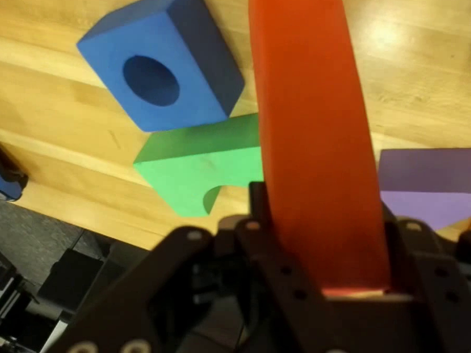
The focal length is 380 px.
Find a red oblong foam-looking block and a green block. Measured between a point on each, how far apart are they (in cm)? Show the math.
Red oblong foam-looking block: pixel (319, 170), depth ≈ 13.6 cm
Green block: pixel (193, 160), depth ≈ 28.9 cm
Gap in the image plane ≈ 6.4 cm
Depth gap = 28.9 - 13.6 = 15.3 cm
Distance = √(gap in the image plane² + depth gap²) = √(6.4² + 15.3²) = 16.6 cm
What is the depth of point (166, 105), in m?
0.251
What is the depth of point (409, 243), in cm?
11.5
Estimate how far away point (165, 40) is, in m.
0.210
